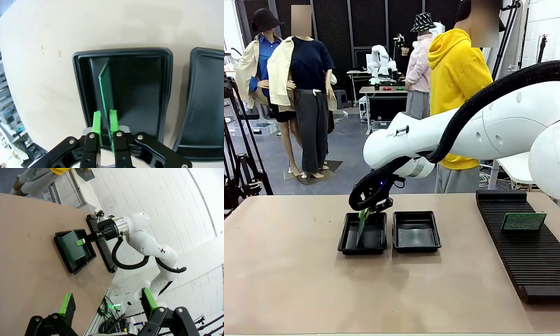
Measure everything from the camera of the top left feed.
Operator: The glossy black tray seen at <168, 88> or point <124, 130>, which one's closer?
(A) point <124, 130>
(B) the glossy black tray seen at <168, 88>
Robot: (A) point <124, 130>
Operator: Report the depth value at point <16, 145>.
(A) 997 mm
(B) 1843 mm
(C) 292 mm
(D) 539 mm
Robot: (B) 1843 mm
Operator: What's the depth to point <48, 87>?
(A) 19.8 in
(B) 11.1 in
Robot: (B) 11.1 in
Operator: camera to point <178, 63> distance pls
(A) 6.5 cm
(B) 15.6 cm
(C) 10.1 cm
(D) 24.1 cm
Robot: (B) 15.6 cm
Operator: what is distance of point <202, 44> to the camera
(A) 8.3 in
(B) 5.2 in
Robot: (B) 5.2 in
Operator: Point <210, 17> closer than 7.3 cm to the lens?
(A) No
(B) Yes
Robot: (A) No
